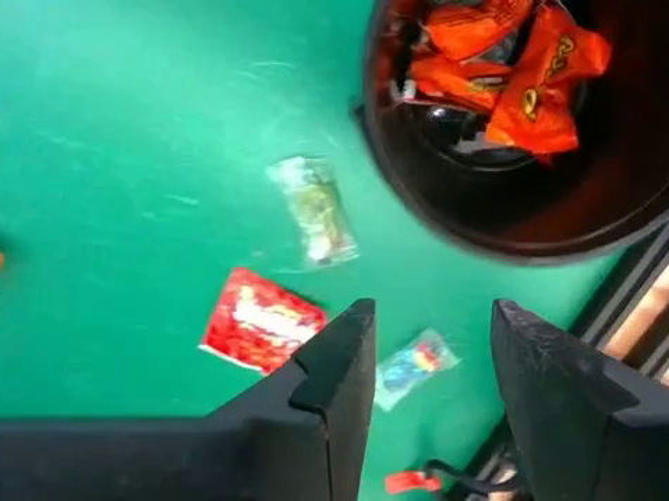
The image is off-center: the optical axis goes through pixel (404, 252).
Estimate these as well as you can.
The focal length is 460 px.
Estimate the orange candy wrapper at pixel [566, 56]'s position minus the fingertip point, component-wise along the camera axes x right, y down, z forward, in m.
(0.078, -0.122, 0.133)

